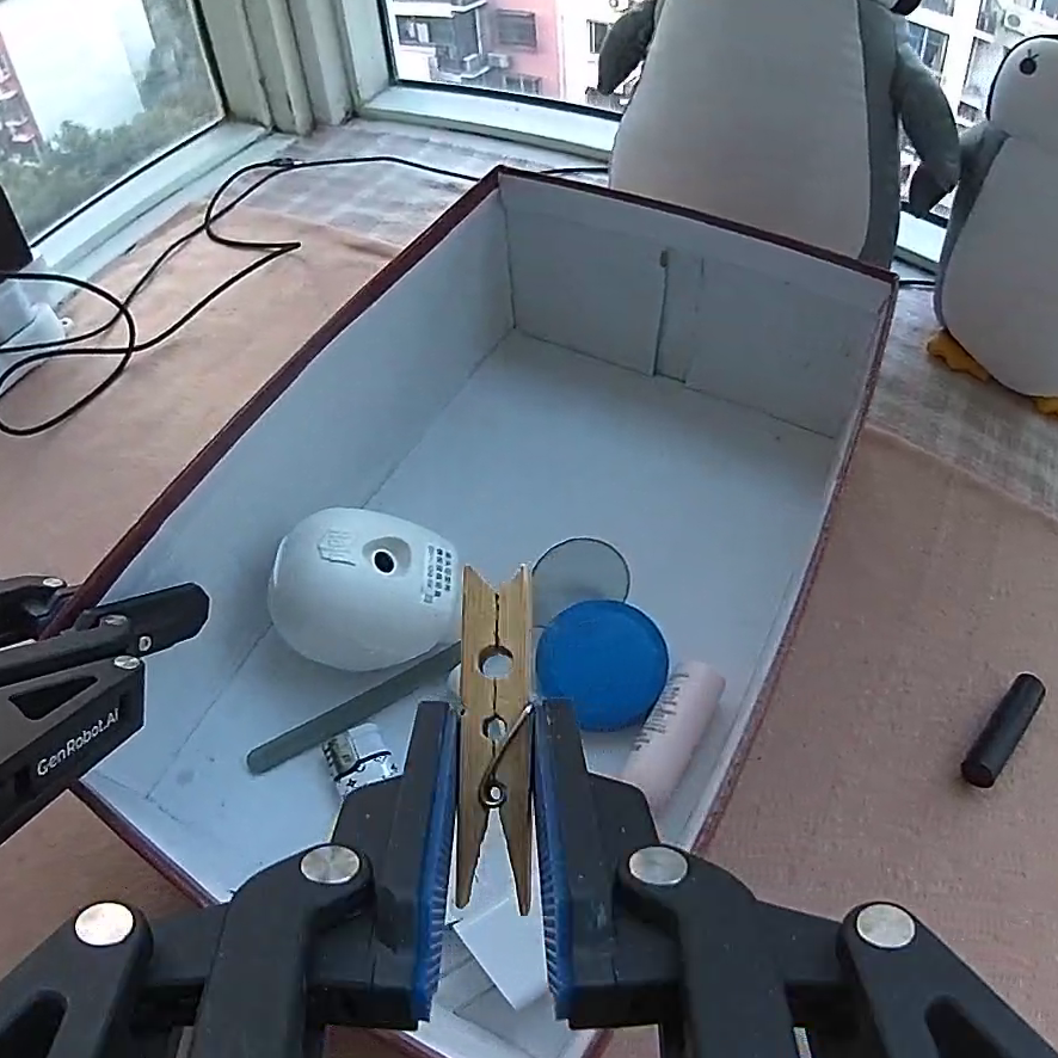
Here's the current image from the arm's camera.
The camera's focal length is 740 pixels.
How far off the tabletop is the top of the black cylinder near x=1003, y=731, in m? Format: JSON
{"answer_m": 0.015}
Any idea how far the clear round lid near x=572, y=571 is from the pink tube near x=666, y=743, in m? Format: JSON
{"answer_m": 0.078}
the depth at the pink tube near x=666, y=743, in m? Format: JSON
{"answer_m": 0.243}
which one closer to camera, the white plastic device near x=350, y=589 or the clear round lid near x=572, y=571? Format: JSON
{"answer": "white plastic device"}
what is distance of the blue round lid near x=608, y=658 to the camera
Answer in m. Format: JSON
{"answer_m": 0.265}
